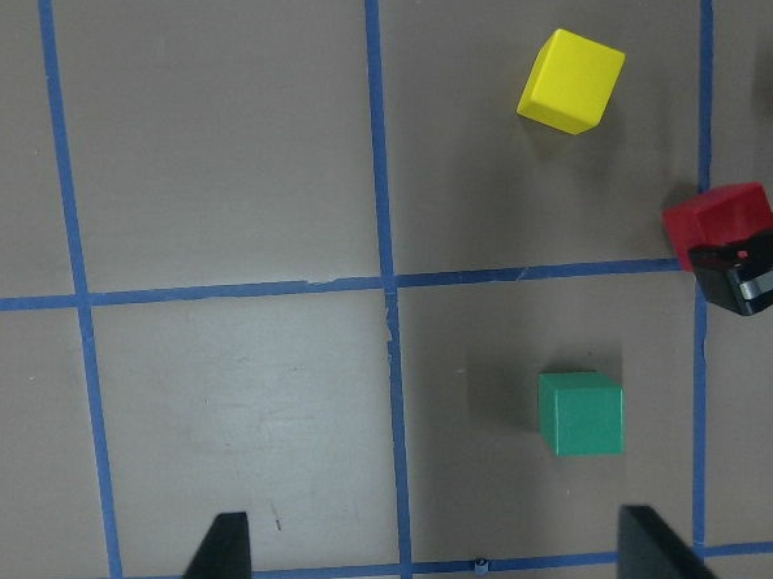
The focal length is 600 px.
* **the red block depth along approach from the fingertips:** 26.1cm
* **sideways alignment to the red block:** right by 21.7cm
* **the red block vertical offset from gripper line, tool frame:** up by 9.0cm
